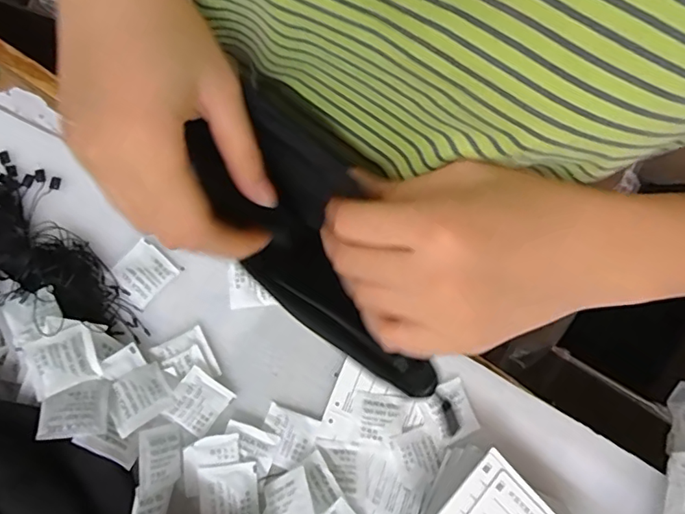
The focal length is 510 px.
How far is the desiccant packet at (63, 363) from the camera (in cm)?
34.7
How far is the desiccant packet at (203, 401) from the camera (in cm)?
36.9
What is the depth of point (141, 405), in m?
0.349
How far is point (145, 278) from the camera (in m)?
0.388
